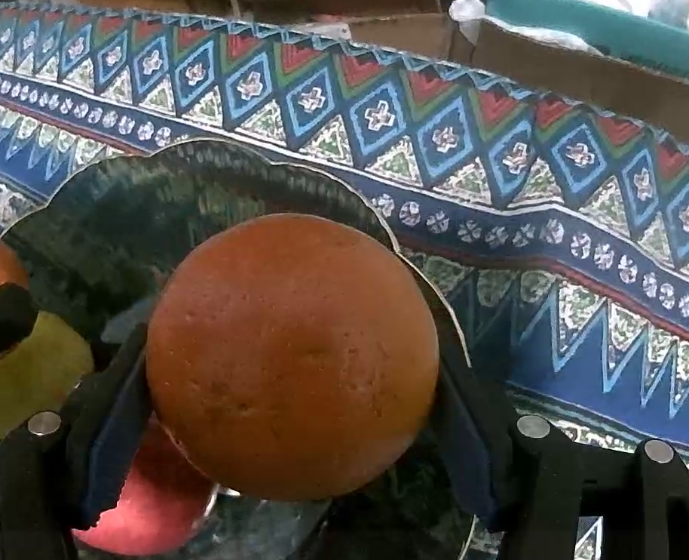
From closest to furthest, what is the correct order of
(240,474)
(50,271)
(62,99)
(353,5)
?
(240,474) → (50,271) → (62,99) → (353,5)

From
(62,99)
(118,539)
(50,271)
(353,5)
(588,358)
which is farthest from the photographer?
(353,5)

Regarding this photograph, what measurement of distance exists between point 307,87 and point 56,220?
146 millimetres

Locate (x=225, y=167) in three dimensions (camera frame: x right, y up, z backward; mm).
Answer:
(-58, 54, -216)

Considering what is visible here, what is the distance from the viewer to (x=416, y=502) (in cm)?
16.4

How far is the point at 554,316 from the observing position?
0.543 ft

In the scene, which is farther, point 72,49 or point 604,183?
point 72,49

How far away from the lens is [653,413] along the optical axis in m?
0.16

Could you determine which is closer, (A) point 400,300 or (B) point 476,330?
(A) point 400,300

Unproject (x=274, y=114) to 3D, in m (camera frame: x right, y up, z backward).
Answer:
(-0.035, 0.084, -0.225)

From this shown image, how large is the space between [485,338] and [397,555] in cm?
9.0

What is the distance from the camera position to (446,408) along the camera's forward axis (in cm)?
9.5

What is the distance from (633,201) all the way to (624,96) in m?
0.21

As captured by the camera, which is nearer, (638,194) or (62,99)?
(638,194)

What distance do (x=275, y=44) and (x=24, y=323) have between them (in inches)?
7.55

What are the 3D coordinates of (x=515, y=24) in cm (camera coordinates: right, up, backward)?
(13.2, 18.1, -28.9)

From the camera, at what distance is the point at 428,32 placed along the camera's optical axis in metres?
0.50

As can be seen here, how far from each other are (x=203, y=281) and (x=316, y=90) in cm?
16.3

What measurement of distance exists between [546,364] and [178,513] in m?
0.14

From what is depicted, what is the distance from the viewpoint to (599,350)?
16.6 centimetres

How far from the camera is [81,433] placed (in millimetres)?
71

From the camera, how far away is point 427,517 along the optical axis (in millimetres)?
157

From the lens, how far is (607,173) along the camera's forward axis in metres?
0.18
